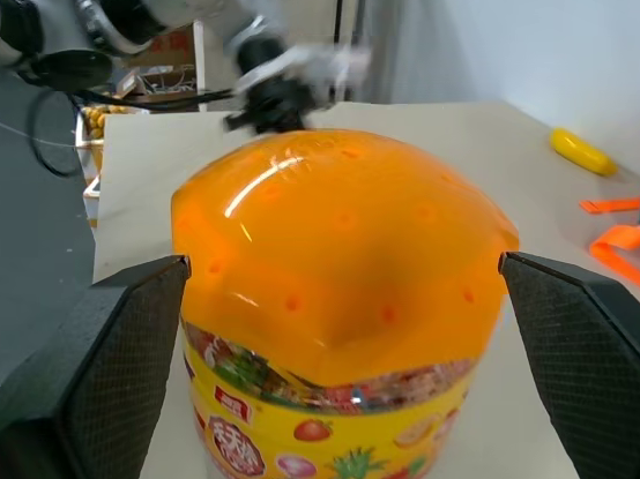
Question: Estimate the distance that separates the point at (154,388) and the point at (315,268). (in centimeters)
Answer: 6.1 centimeters

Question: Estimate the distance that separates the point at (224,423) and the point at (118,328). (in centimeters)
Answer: 10.5 centimeters

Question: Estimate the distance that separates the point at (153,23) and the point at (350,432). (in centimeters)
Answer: 34.7 centimeters

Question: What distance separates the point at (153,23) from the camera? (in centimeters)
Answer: 35.9 centimeters

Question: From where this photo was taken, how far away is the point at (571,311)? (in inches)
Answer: 3.0 inches

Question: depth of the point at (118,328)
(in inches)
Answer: 2.7 inches

